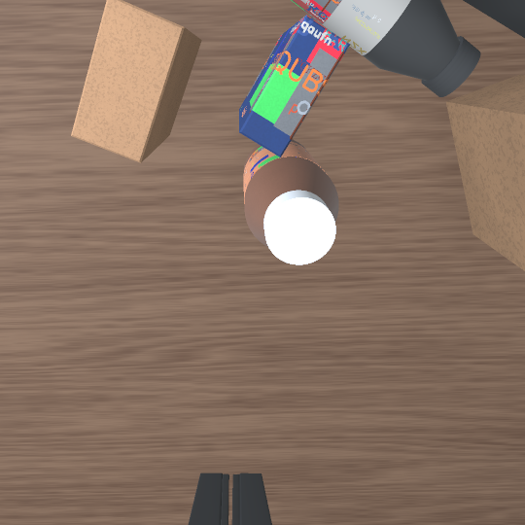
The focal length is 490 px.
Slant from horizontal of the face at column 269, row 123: 0 degrees
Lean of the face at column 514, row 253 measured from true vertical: 0 degrees
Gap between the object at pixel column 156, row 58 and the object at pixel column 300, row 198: 0.05 m
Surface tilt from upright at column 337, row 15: 41 degrees
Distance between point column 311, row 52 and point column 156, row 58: 0.07 m
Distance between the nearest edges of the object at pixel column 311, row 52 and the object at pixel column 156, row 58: 0.04 m
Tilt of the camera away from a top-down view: 22 degrees
